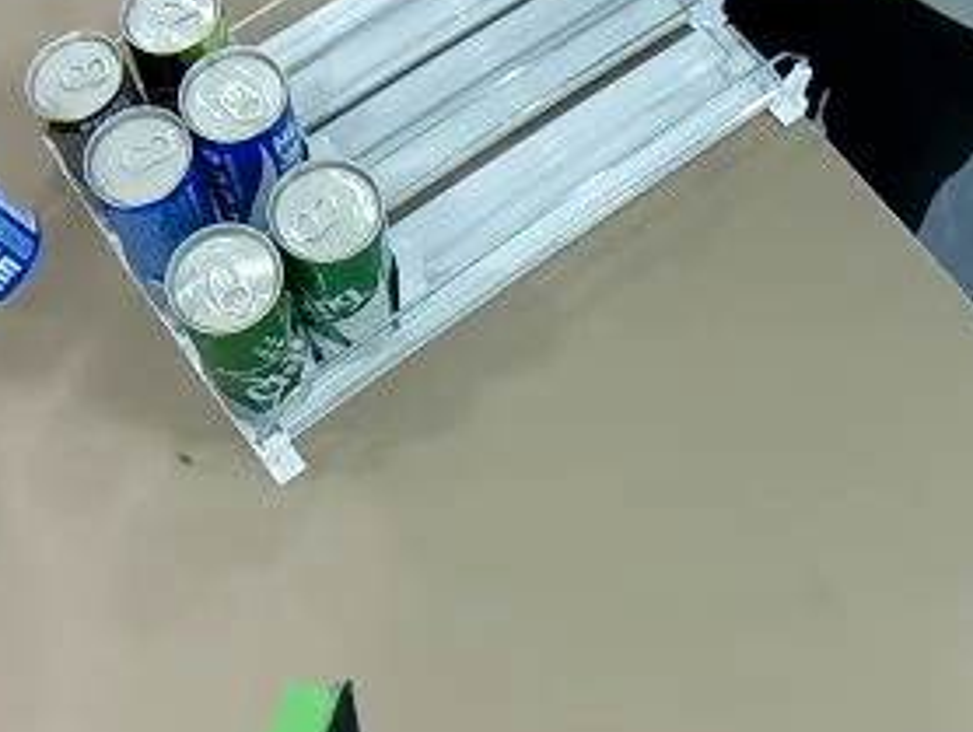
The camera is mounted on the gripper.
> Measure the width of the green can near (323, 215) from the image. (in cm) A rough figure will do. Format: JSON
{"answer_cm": 5}
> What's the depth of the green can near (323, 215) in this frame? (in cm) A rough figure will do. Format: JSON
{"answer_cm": 54}
